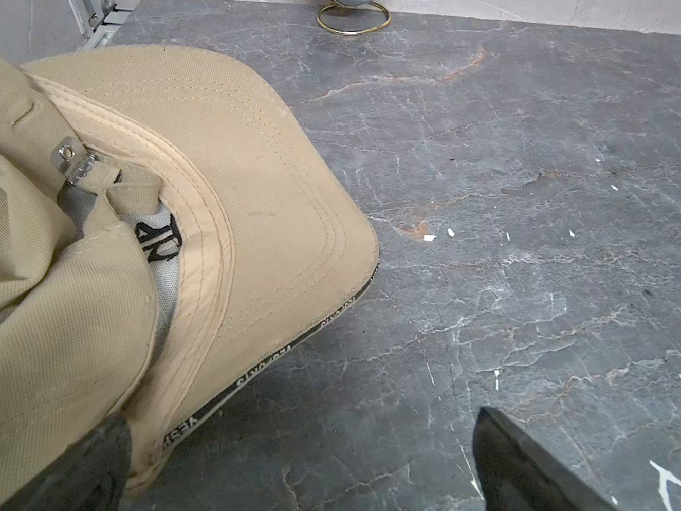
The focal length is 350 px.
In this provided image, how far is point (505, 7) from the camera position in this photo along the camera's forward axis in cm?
38.5

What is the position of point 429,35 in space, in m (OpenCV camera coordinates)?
(0.085, -0.200, 0.337)

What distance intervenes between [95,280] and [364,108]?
0.701ft

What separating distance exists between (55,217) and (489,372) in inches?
8.06

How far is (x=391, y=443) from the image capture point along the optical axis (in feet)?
0.49

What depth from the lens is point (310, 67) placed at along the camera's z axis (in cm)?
29.0

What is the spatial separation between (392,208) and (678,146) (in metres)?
0.23

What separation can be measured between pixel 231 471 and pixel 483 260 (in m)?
0.16

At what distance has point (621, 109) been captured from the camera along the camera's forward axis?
11.81 inches

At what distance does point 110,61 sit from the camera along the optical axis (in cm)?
16.1

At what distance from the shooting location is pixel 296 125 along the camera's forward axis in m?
0.22

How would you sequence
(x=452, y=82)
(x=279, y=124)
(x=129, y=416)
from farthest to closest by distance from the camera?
1. (x=452, y=82)
2. (x=279, y=124)
3. (x=129, y=416)

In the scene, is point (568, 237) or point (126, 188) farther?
point (568, 237)

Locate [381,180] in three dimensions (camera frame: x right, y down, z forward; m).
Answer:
(0.025, -0.046, 0.229)

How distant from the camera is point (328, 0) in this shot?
1.158 ft

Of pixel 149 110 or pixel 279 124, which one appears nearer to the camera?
pixel 149 110

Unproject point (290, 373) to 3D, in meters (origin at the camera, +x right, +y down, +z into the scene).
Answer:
(-0.024, 0.050, 0.159)

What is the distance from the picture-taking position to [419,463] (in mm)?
148

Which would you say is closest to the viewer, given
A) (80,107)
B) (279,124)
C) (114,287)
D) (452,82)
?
(114,287)

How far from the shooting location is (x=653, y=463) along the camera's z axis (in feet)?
0.53

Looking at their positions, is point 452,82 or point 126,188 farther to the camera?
point 452,82

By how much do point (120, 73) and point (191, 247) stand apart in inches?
3.70

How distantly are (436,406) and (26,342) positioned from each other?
161 mm
